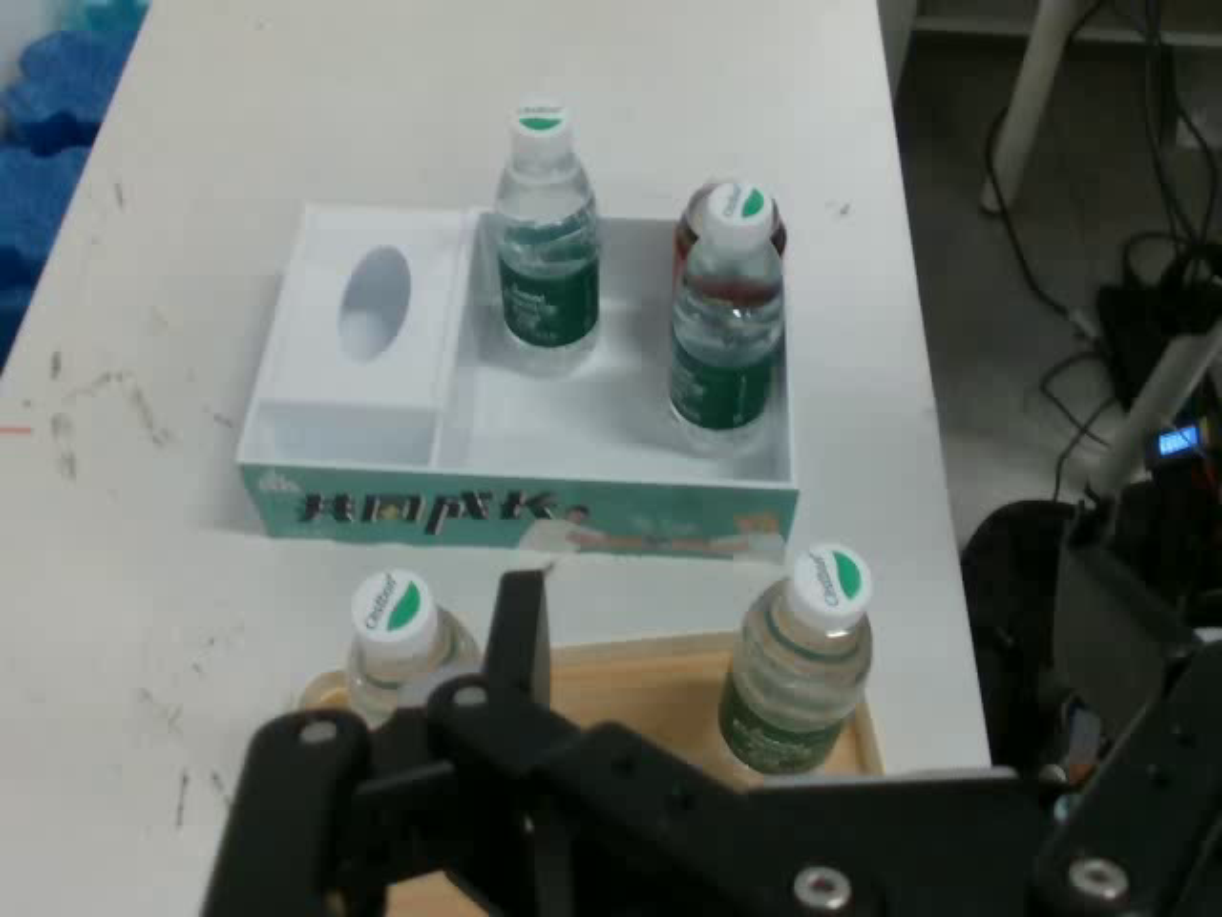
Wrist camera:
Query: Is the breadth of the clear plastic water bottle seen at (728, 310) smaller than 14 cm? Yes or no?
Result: yes
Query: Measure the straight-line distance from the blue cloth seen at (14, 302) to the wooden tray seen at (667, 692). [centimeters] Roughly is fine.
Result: 81
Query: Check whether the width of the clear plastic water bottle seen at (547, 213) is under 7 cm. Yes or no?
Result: yes
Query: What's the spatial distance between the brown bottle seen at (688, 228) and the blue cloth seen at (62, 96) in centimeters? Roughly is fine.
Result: 81
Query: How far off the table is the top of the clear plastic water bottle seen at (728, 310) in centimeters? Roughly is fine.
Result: 19
